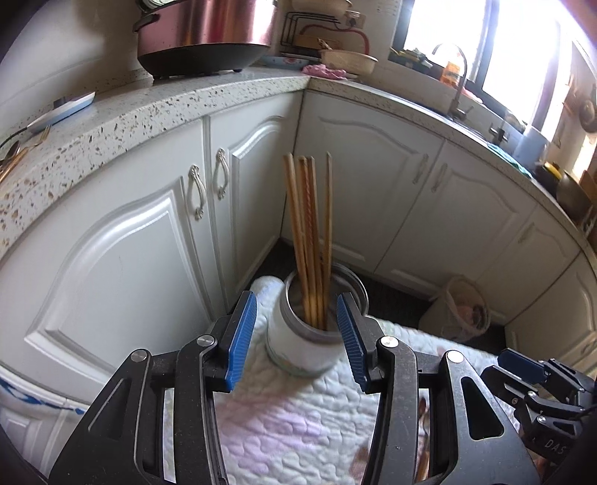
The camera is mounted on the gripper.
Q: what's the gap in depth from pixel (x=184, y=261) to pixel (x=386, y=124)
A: 17.7 centimetres.
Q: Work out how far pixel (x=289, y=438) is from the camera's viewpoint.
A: 20.0 centimetres.
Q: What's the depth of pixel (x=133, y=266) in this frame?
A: 27.1 centimetres.
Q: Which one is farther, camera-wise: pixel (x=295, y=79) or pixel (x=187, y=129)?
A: Pixel (x=295, y=79).
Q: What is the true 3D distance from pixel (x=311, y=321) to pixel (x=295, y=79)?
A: 54.3 centimetres.
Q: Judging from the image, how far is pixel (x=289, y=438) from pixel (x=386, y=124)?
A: 75.0 centimetres.
